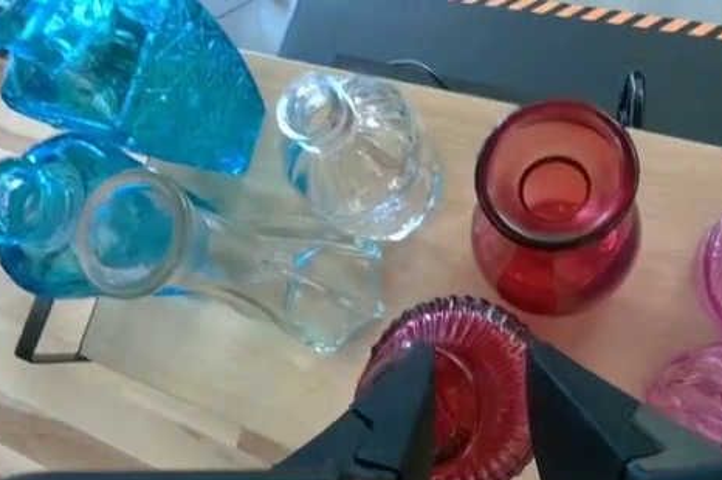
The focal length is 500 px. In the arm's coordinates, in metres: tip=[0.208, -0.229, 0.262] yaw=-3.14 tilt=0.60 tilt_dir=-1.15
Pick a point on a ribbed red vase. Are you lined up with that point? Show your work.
Ribbed red vase: pixel (454, 394)
Spot straight below the gripper: (481, 363)
Offset right in the image ≈ -0.005 m
Offset up in the image ≈ -0.006 m
Image right, in the arm's axes = (cos(yaw), sin(yaw)) = (cos(-3.14), sin(-3.14)) = (-1.000, -0.002)
Image up, in the arm's axes = (-sin(yaw), cos(yaw)) = (0.002, -1.000)
Move = offset right * image right + offset up * image up = -0.005 * (-1.000, -0.002) + (-0.006) * (0.002, -1.000) = (0.005, 0.006) m
New position = tip + move = (0.208, -0.229) + (0.005, 0.006) = (0.213, -0.223) m
Length of the move = sqrt(0.005^2 + 0.006^2) = 0.008 m
Lined up (within 0.02 m)? 0.008 < 0.02, so yes
